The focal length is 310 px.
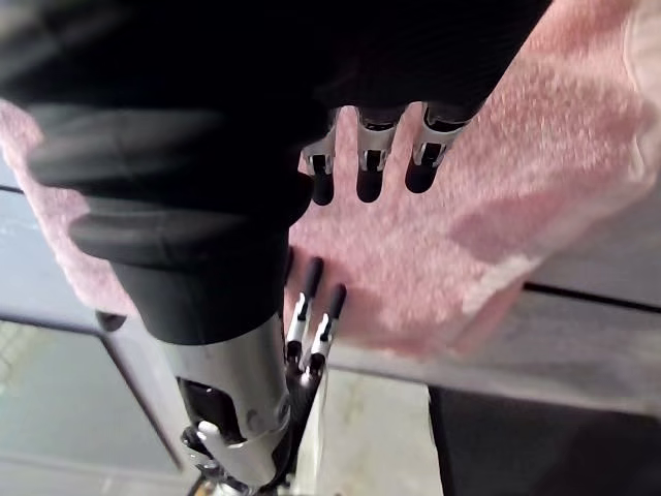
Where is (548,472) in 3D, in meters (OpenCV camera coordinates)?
(0.314, 0.295, 0.424)

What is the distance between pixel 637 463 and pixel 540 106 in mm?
589

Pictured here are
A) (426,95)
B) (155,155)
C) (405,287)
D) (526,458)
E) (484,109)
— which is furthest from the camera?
(526,458)

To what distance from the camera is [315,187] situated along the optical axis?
0.520ft

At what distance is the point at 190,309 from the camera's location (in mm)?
63

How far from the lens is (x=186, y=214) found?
0.169 ft

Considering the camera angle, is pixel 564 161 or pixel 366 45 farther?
pixel 564 161

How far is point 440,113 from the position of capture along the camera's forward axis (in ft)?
0.326

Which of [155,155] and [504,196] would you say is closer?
[155,155]

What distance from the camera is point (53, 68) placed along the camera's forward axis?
0.038m

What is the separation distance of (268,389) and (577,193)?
25.8cm

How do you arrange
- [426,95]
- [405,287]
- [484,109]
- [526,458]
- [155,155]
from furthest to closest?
[526,458]
[405,287]
[484,109]
[426,95]
[155,155]

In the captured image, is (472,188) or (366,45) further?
(472,188)

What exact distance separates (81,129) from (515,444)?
0.582 metres

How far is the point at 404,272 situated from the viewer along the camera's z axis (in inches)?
11.04

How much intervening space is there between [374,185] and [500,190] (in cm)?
12.5

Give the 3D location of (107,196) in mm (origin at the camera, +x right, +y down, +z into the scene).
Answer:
(-35, -10, 52)

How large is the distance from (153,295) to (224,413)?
0.050 m

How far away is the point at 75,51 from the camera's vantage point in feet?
0.120

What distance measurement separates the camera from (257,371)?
0.084 metres

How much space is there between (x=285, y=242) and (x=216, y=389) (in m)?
0.046

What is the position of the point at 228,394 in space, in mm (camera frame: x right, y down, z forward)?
(-25, 37, 86)

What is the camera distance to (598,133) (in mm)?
202
